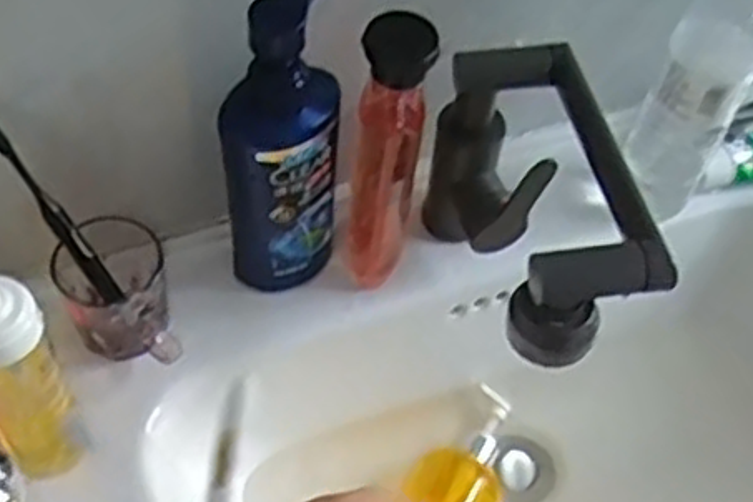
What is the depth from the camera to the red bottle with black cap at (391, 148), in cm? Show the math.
Edges: (400, 9), (376, 287)
True size parallel to the image plane ~ 18.2 cm
Size in pixels = sqrt((400 - 376)**2 + (287 - 9)**2) = 279 px
Focal length ~ 1000 px
Distance = focal length * true size / size in pixels = 1000 * 18.2 / 279 = 65.2 cm
